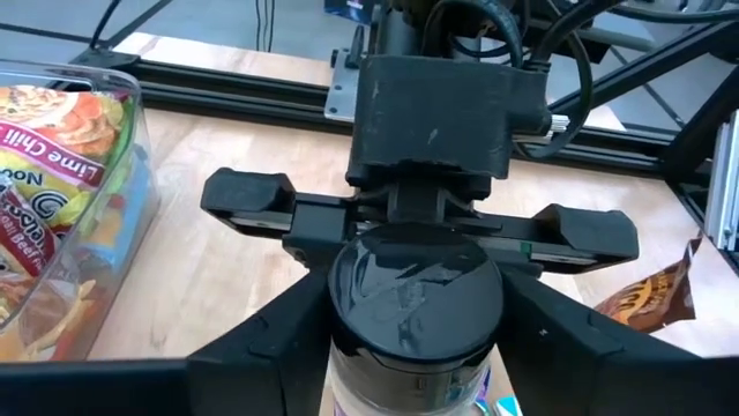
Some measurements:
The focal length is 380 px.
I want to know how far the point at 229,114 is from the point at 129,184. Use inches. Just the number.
7
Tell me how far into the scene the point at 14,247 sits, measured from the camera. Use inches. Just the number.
8
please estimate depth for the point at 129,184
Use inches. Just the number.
11
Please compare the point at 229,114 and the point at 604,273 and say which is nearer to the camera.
point at 604,273
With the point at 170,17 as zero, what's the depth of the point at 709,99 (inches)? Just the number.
-82
